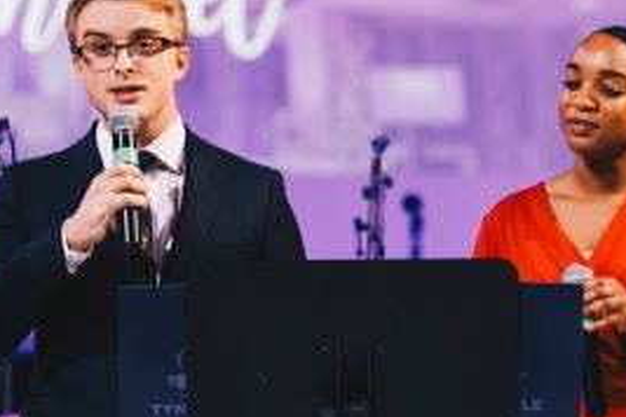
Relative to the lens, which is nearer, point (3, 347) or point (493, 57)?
point (3, 347)

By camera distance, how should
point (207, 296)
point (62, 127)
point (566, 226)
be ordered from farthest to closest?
point (62, 127), point (566, 226), point (207, 296)

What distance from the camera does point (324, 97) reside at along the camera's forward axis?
913 cm

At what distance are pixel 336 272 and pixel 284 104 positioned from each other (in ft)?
15.0

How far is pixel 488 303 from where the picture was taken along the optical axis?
4610 mm

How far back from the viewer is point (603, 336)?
17.9ft

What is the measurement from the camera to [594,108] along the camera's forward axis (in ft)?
18.6

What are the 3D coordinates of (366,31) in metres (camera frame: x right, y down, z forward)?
(0.15, -0.48, 9.21)

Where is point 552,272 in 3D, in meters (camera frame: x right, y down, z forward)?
(0.40, 0.11, 5.58)

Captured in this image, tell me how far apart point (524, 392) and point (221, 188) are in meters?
0.74

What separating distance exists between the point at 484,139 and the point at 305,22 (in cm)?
58

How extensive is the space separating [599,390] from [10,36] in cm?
410

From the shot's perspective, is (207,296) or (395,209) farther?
(395,209)

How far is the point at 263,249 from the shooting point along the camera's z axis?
523cm

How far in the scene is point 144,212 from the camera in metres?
4.63

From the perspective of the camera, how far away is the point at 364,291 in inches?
180

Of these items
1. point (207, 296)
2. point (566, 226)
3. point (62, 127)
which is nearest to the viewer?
point (207, 296)

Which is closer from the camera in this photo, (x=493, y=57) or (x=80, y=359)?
(x=80, y=359)

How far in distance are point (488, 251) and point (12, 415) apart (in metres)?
3.53

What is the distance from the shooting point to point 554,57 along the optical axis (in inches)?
363

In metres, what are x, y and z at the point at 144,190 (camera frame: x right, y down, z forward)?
(-0.23, -0.02, 4.60)

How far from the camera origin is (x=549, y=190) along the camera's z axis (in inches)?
230

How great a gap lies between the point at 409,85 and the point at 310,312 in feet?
15.3
